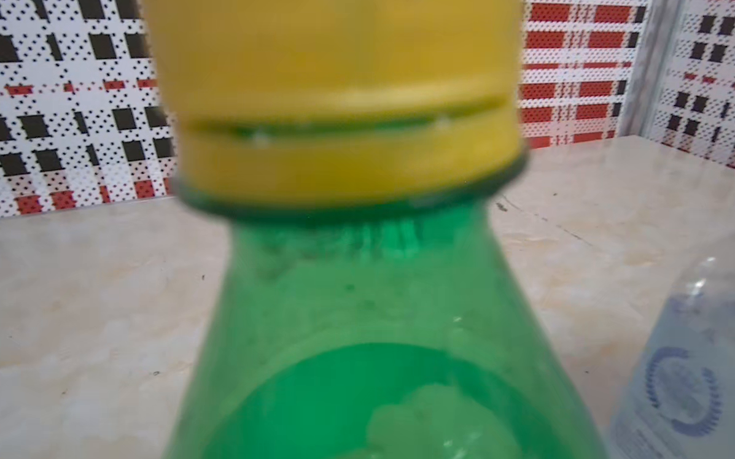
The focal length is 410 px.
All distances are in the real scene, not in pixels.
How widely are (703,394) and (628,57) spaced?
69.9cm

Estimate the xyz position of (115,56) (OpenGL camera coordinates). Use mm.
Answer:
(-254, 163, -457)

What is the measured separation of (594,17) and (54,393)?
747mm

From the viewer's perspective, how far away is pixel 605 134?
2.315 feet

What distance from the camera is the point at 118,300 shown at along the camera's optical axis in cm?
31.7

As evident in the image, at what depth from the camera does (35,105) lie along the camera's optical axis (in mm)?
451

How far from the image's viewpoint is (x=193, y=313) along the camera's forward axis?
30.2cm

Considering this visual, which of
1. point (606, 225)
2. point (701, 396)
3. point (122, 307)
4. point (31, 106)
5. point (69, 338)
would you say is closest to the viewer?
point (701, 396)

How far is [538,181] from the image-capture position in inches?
20.22

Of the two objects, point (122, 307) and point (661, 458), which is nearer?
point (661, 458)

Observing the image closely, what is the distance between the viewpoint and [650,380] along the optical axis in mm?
146

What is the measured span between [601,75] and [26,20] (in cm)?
73.6

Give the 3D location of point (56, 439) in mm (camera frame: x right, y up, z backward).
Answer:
(-157, -101, -218)

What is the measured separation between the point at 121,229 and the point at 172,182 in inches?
5.08

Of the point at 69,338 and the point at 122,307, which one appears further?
the point at 122,307

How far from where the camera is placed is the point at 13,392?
0.25 m

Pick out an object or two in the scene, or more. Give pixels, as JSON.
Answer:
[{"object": "yellow-orange round plastic screw cap", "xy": [328, 41]}]

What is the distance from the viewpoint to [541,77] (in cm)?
63.4
